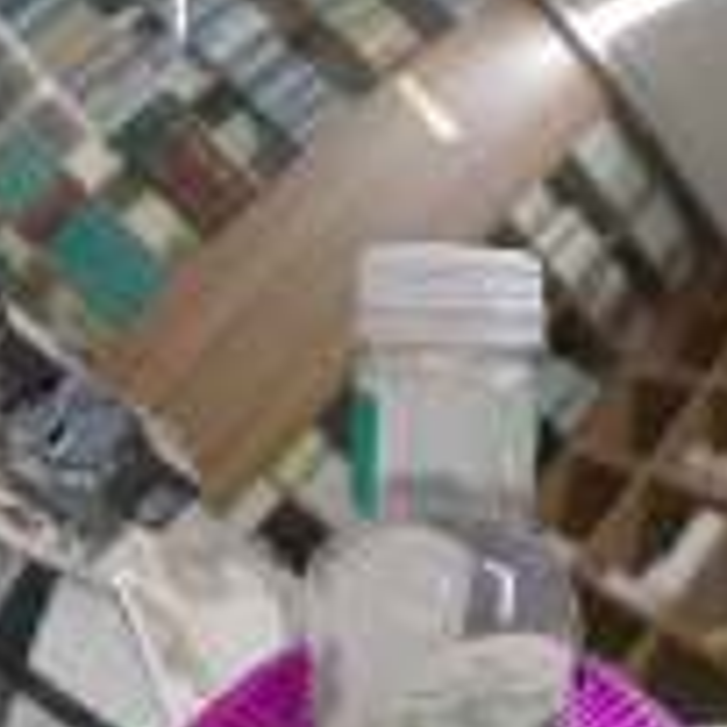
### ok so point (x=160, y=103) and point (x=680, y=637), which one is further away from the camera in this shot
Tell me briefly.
point (x=160, y=103)

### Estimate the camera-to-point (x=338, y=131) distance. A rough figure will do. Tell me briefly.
2.4 meters.

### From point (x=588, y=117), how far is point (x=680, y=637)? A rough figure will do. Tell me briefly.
Approximately 2.4 meters.

